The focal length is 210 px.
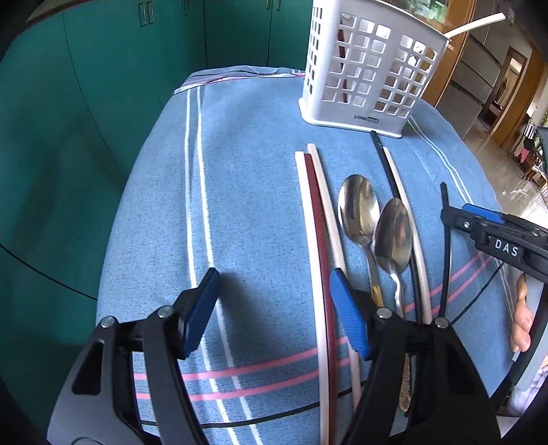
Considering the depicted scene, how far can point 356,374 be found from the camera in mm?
96

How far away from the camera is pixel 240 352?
0.336ft

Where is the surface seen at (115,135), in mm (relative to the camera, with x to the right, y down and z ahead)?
(-458, -238, 445)

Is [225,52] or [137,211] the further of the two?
[225,52]

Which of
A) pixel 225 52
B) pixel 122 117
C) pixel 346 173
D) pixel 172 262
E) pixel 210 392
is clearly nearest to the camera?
pixel 210 392

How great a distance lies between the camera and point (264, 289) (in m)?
0.125

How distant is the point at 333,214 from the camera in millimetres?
154

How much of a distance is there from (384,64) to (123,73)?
2.184 feet

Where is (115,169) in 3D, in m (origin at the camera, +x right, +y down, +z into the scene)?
(-0.464, -0.140, 0.477)

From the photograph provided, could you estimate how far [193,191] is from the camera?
158mm

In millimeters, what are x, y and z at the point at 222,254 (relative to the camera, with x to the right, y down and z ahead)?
(-34, 24, 134)

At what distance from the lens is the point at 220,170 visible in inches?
6.75

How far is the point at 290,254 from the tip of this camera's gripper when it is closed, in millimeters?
17

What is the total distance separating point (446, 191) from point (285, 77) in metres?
0.275

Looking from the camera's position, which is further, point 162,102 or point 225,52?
point 225,52

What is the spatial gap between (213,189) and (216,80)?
0.691ft

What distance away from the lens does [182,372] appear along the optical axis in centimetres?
9.1

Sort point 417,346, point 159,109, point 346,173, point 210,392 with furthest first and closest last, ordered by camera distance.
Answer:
1. point 159,109
2. point 346,173
3. point 210,392
4. point 417,346

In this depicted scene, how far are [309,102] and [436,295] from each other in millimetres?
229

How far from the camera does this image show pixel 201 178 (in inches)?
6.52

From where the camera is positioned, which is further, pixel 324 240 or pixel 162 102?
pixel 162 102

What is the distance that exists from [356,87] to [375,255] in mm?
167

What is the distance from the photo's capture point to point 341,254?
0.455ft

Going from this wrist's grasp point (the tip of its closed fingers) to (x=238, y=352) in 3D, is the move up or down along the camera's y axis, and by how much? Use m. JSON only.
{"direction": "down", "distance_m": 0.043}

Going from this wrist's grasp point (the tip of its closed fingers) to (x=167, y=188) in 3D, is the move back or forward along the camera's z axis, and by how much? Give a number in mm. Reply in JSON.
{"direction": "forward", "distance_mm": 27}

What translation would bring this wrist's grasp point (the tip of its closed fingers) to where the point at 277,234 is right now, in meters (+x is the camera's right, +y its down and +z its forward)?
(0.002, -0.023, 0.014)

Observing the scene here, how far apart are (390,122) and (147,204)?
0.275 metres
